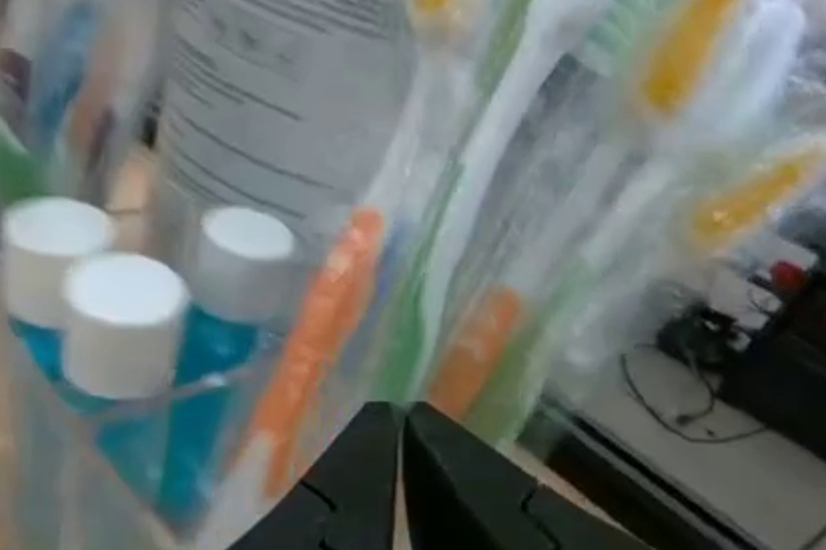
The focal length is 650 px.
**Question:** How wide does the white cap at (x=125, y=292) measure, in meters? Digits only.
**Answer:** 0.020

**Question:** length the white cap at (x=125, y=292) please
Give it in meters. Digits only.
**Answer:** 0.029

